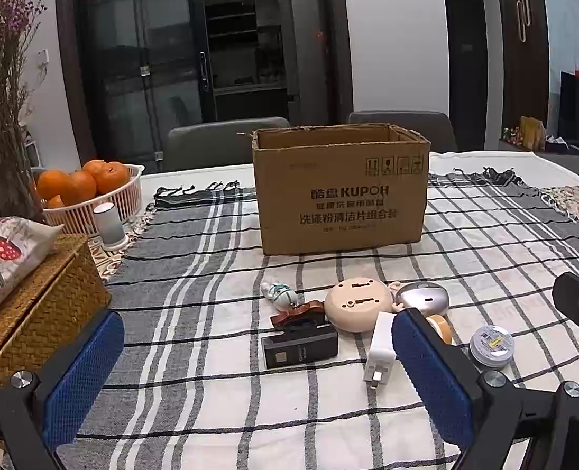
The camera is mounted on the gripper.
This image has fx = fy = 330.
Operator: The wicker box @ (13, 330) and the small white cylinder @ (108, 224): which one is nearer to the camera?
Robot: wicker box
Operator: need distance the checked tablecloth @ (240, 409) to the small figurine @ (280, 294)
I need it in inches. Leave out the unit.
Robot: 5
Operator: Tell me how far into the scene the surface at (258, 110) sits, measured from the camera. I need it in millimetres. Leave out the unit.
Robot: 3354
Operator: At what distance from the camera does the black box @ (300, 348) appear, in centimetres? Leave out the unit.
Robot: 28
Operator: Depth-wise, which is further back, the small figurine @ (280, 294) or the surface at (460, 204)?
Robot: surface at (460, 204)
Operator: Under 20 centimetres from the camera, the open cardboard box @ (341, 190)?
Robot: No
